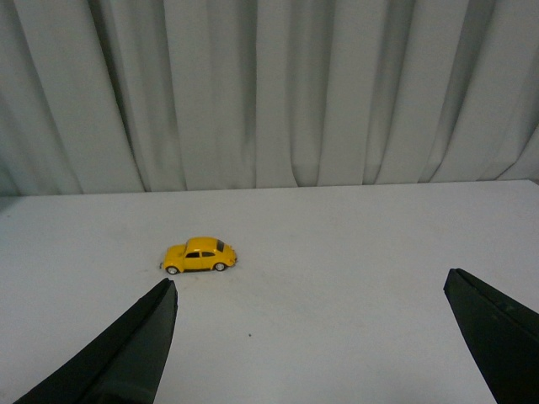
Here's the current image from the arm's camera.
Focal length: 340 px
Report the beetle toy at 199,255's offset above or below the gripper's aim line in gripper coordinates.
down: 221 millimetres
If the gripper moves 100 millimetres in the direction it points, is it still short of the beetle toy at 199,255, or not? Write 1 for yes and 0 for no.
1
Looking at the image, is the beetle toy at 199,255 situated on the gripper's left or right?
left
